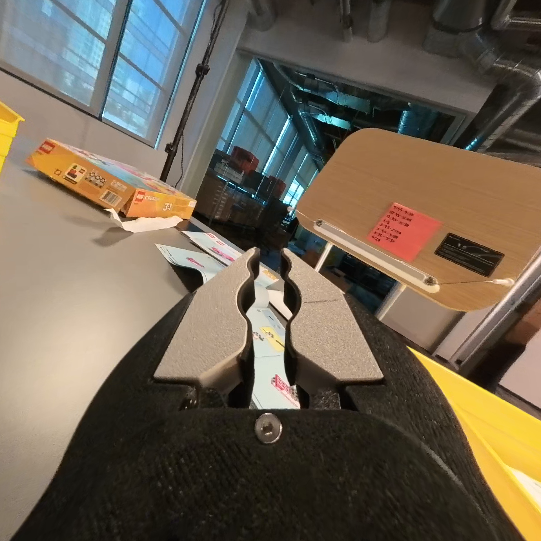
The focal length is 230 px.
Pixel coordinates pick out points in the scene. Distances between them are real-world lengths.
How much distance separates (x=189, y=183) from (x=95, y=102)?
134.7 centimetres

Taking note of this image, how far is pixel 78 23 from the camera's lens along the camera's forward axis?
6.809 ft

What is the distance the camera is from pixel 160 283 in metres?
0.295

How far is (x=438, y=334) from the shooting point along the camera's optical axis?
3.448m

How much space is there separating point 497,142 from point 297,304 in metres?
3.954

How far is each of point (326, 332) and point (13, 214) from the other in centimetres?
39.5

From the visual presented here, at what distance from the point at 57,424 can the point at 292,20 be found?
396.7cm

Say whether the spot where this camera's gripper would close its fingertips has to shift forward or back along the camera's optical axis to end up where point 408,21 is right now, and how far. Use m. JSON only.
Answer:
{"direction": "forward", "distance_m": 2.084}

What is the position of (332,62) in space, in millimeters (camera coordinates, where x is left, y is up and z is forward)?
(-691, 2324, 2535)

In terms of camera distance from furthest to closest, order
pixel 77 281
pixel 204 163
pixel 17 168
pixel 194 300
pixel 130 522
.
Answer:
pixel 204 163
pixel 17 168
pixel 77 281
pixel 194 300
pixel 130 522

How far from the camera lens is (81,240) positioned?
0.296m

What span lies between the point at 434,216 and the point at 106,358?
44.5 centimetres

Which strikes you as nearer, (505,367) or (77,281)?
(77,281)

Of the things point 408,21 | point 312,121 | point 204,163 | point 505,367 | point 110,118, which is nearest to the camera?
point 505,367

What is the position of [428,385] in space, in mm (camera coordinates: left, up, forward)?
(-43, -32, 62)

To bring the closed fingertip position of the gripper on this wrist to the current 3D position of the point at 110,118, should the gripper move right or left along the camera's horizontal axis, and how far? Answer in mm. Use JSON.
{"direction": "left", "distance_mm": 1856}

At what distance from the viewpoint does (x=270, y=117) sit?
479.8 centimetres

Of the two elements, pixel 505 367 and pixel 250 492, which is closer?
pixel 250 492

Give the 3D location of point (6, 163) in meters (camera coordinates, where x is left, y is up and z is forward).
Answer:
(0.457, 0.186, 0.393)

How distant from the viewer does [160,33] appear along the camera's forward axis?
2603 millimetres

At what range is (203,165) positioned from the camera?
11.495 ft

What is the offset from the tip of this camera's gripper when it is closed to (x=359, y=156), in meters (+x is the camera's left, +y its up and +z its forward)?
(-0.170, 0.203, 0.278)

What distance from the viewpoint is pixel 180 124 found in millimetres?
891

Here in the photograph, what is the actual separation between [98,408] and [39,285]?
21.4 centimetres

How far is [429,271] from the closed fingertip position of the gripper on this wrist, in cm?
29.5

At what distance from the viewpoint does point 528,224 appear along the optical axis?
305 mm

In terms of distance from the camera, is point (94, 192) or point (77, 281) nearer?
point (77, 281)
